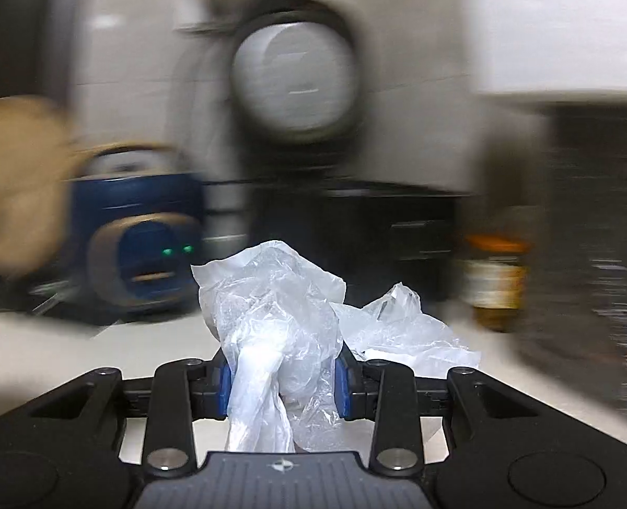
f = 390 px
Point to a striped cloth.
I don't see any striped cloth in this image.

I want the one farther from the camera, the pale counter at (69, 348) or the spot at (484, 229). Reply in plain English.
Farther: the spot at (484, 229)

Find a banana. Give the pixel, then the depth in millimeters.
This image doesn't seem to have a banana in it.

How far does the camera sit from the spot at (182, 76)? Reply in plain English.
Approximately 600 millimeters.

